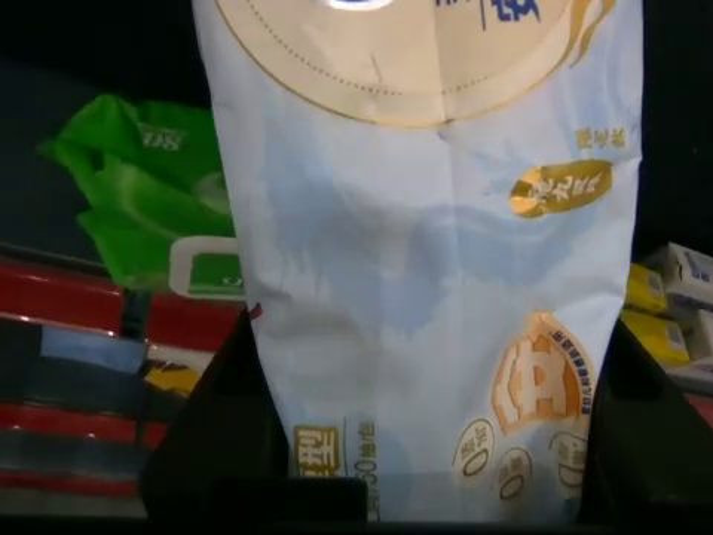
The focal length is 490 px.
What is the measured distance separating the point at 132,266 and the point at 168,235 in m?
0.052

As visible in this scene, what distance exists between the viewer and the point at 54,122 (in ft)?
1.084

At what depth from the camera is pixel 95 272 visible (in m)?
0.297

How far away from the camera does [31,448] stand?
35.96 inches

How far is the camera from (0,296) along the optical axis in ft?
0.947

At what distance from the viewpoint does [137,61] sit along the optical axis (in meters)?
0.361

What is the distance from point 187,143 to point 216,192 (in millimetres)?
30

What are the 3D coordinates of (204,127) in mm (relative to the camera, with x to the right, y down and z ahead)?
(-73, -67, 237)

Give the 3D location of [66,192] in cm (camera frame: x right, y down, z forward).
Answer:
(-18.1, -4.7, 31.1)

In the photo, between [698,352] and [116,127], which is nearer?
[116,127]

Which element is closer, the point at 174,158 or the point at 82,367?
the point at 174,158

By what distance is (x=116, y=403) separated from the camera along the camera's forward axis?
642 mm

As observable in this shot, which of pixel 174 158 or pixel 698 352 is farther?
pixel 698 352

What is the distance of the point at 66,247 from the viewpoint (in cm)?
29.5

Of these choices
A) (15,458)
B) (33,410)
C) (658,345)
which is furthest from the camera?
(15,458)

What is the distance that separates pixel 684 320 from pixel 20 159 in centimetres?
50.2

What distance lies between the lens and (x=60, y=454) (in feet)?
3.025

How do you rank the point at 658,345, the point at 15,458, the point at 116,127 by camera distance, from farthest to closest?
1. the point at 15,458
2. the point at 658,345
3. the point at 116,127

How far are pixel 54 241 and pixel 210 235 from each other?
5.26 inches

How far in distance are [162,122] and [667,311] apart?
0.409 metres

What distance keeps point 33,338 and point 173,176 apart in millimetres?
547

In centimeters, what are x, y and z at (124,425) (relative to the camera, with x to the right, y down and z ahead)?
(-30.3, 20.6, 64.6)

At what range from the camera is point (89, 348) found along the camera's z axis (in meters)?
0.636
